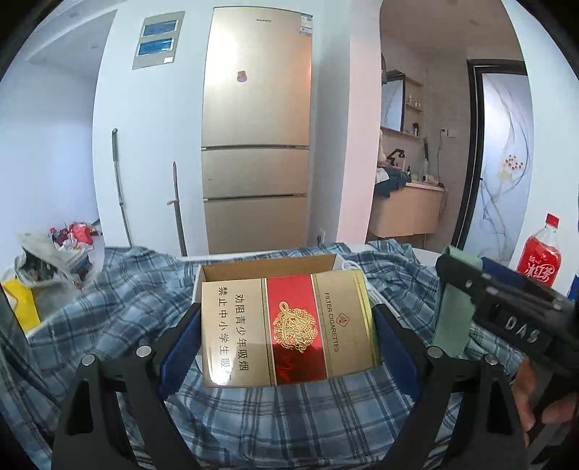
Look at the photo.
<question>Is it the case that the gold fridge at (253, 144) lies farther from the camera than the open cardboard box at (267, 267)?</question>
<answer>Yes</answer>
<question>Out of the surface at (228, 211) and the plaid shirt at (308, 415), which one is the farther away? Reply in plain English.</question>
<answer>It's the surface at (228, 211).</answer>
<question>Can you tell me whether the surface at (301, 145) or the surface at (157, 262) is closer to the camera? Reply in plain English.</question>
<answer>the surface at (157, 262)</answer>
<question>Quick one: depth of the surface at (267, 371)? Reply in plain English.</question>
<answer>Approximately 3.5 in.</answer>
<question>Let me check the distance from the surface at (267, 371) to the plaid shirt at (308, 415). Reply in plain English.</question>
<answer>About 5.2 in, straight-line.</answer>
